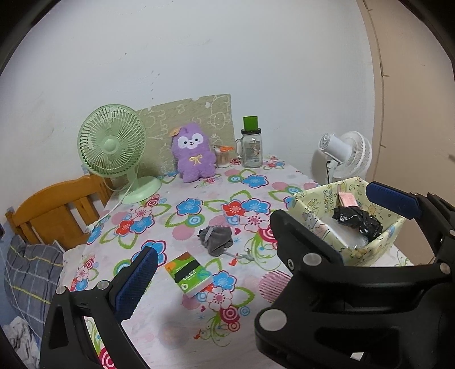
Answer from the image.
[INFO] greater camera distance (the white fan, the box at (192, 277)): The white fan.
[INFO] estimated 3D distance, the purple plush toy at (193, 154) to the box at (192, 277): 17 inches.
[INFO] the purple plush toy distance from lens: 22 inches.
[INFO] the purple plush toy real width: 5 inches.
